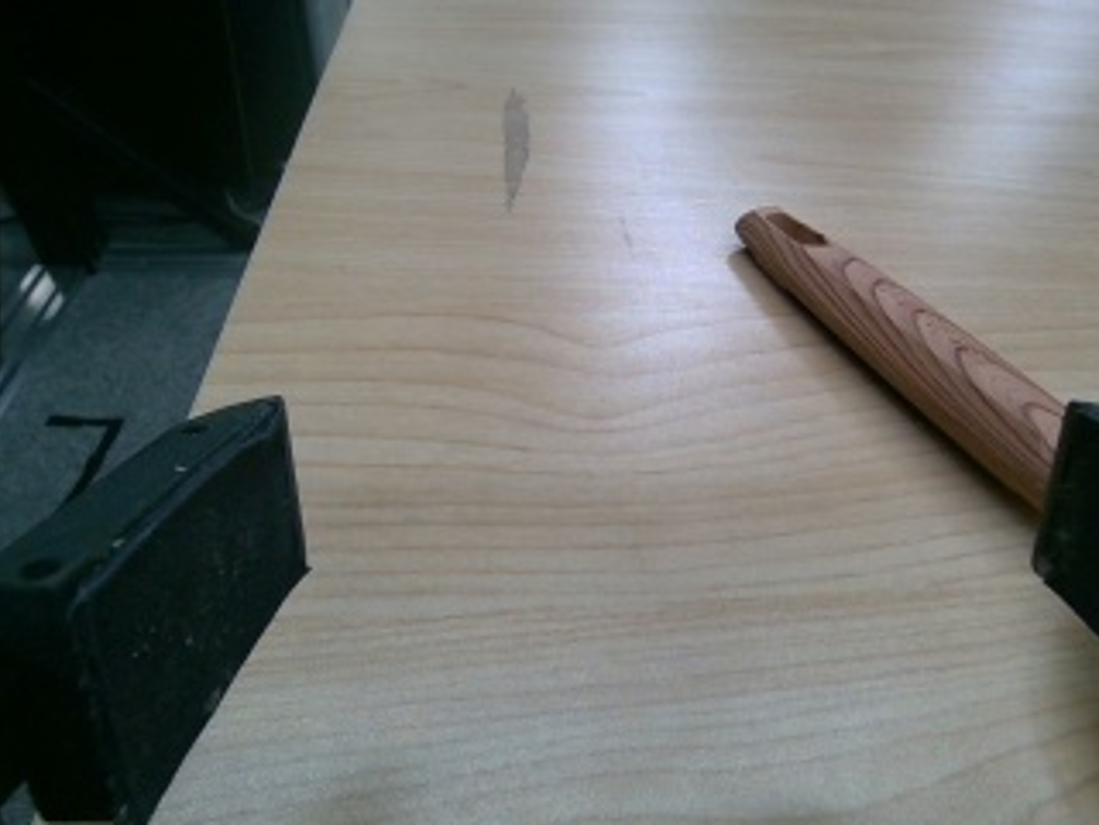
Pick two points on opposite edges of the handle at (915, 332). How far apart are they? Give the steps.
Physical span ~ 1.9 cm
Opposite edges: (882, 373), (935, 310)
Apparent span = sqrt((935 - 882)**2 + (373 - 310)**2) = 82 px
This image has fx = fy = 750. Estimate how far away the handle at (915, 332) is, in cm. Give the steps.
Depth = focal length * physical span / apparent span = 750 * 1.9 / 82 = 17.4 cm
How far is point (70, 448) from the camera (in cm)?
95.0
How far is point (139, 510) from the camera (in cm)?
6.4
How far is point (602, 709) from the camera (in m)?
0.12
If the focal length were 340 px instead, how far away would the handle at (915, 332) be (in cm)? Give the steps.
Depth = focal length * physical span / apparent span = 340 * 1.9 / 82 = 7.9 cm
